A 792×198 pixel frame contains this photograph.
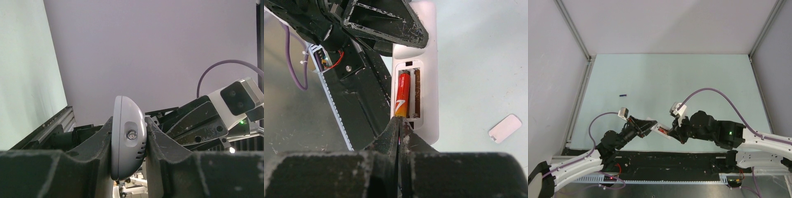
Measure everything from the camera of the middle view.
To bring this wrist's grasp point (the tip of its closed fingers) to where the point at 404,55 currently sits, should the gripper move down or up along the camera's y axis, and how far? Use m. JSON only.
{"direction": "up", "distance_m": 0.058}

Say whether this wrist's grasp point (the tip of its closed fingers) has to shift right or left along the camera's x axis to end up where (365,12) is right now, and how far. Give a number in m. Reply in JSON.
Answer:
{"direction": "left", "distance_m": 0.032}

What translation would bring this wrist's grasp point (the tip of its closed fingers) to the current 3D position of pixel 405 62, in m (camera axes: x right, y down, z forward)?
(0.006, -0.051, 0.013)

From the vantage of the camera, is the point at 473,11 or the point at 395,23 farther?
the point at 473,11

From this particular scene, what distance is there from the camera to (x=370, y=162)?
3.3 cm

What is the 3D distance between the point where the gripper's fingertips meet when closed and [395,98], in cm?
2.2

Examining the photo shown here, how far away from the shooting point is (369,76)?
419 millimetres

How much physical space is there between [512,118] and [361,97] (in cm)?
31.3

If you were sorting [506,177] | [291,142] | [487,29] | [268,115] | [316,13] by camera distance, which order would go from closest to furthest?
[506,177] < [316,13] < [487,29] < [291,142] < [268,115]

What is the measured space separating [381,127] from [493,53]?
280 mm

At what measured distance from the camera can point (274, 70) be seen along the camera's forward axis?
500mm

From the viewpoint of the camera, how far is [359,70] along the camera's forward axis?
428 millimetres

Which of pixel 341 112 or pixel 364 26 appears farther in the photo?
pixel 341 112

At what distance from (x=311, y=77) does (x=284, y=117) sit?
125 millimetres

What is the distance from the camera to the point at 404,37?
0.16 m

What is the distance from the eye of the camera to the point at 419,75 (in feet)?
0.52

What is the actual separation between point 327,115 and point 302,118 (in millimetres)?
71

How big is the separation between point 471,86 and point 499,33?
0.13m

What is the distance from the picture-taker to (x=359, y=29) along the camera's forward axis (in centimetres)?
16.5

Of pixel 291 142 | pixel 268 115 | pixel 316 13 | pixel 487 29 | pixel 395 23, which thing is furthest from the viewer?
pixel 268 115

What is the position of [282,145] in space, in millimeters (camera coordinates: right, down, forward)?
(-282, 115, 442)

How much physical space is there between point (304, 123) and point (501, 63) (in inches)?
18.27

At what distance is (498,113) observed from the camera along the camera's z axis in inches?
13.15

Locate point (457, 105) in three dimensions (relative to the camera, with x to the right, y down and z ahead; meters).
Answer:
(0.125, 0.012, 0.357)

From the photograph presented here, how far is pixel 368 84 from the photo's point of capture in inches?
16.36

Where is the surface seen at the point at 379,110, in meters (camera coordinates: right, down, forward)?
(-0.036, 0.026, 0.395)

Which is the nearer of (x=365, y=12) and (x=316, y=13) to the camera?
(x=365, y=12)
